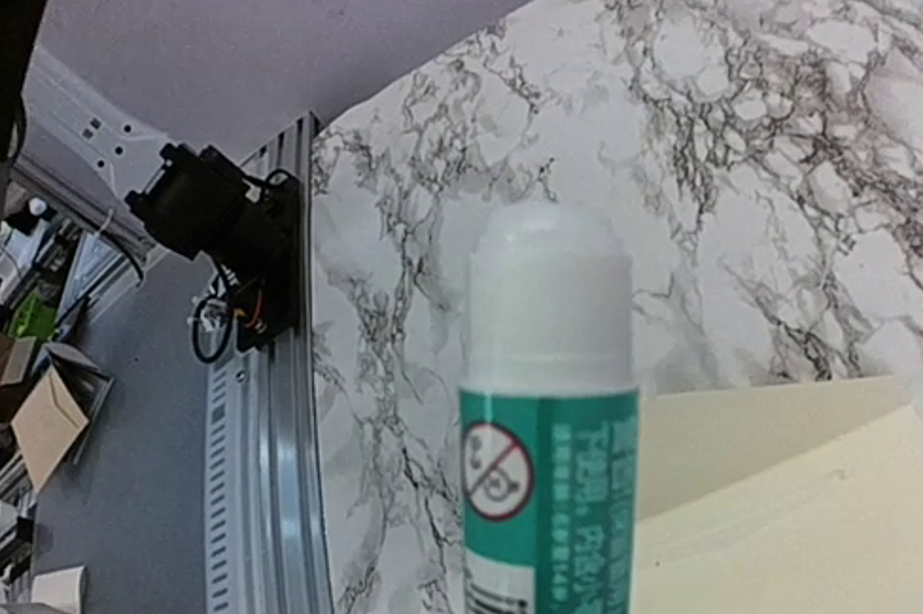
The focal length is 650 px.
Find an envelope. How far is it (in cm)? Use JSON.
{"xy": [808, 558], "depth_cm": 26.8}
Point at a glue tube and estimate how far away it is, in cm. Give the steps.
Location: (547, 390)
Endpoints: (466, 530), (632, 530)
Apparent size = 632 − 466 = 166 px
Actual size ≈ 1.7 cm
Distance from the camera = focal length × actual size ÷ apparent size = 650 × 1.7 ÷ 166 = 6.7 cm
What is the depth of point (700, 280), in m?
0.35
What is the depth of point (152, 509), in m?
0.52
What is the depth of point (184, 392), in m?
0.56
